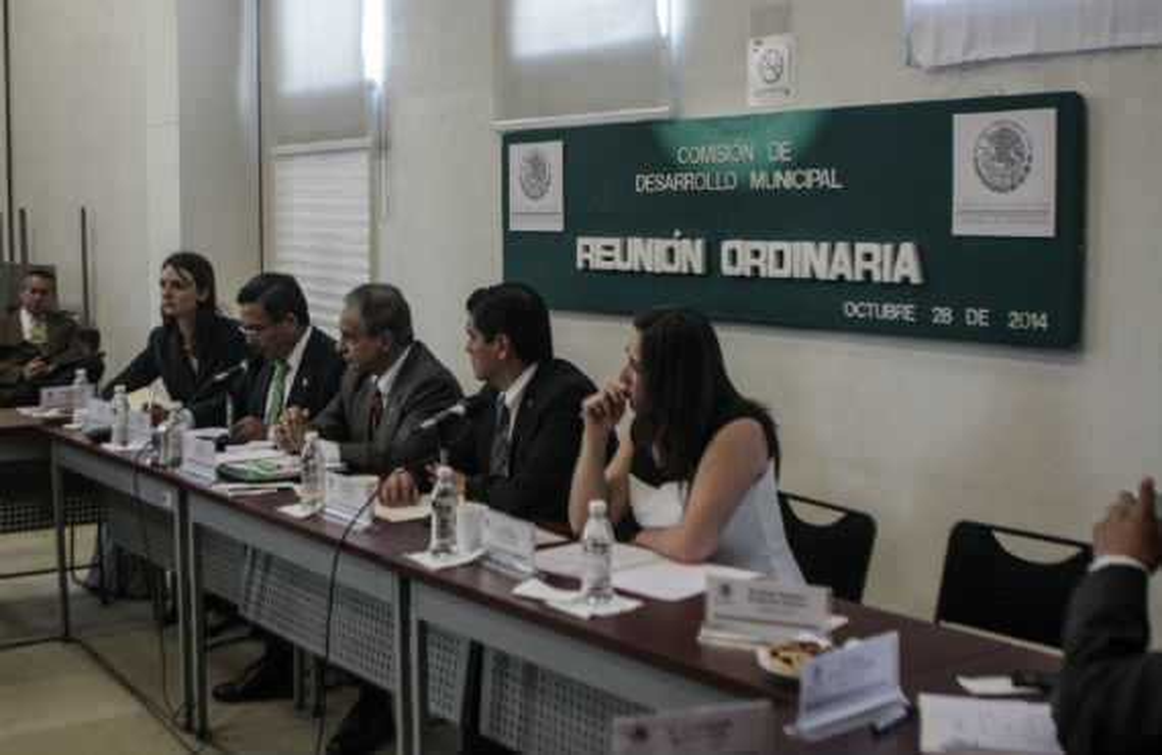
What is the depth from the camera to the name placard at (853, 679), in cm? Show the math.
Edges: (785, 730), (908, 703)
Actual span across the view ≈ 17.6 cm
Span in the image = √((908 - 785)² + (730 - 703)²) = 126 px
Focal length ≈ 1300 px
Distance from the camera = focal length · actual span / span in the image = 1300 · 17.6 / 126 = 181.6 cm
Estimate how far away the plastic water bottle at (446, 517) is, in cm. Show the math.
Edges: (446, 466), (441, 557)
Actual span across the view ≈ 19.7 cm
Span in the image = √((446 - 441)² + (557 - 466)²) = 91 px
Distance from the camera = focal length · actual span / span in the image = 1300 · 19.7 / 91 = 281.4 cm
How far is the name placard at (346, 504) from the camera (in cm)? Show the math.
Edges: (355, 475), (355, 529)
Actual span across the view ≈ 13.2 cm
Span in the image = 529 - 475 = 54 px
Distance from the camera = focal length · actual span / span in the image = 1300 · 13.2 / 54 = 317.8 cm
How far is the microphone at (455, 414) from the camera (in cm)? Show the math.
Edges: (422, 431), (482, 399)
Actual span across the view ≈ 15.6 cm
Span in the image = √((482 - 422)² + (431 - 399)²) = 68 px
Distance from the camera = focal length · actual span / span in the image = 1300 · 15.6 / 68 = 298.2 cm
